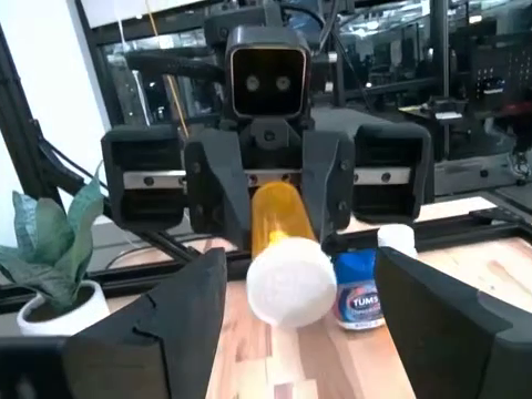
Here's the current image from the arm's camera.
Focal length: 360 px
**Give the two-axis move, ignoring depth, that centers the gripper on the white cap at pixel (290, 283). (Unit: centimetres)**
0.5 left; 0.4 down

